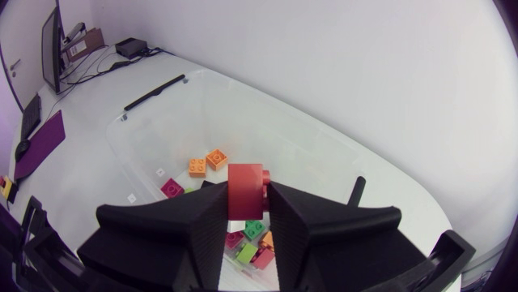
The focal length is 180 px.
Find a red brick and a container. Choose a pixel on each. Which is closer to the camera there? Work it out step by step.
Red brick: at (247, 191), depth ≈ 10.0 cm
Container: at (163, 122), depth ≈ 26.0 cm
Compare the depths: 10.0 < 26.0
Closer to the camera: red brick
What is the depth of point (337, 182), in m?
0.21
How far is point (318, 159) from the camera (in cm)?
22.7
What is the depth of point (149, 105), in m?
0.23
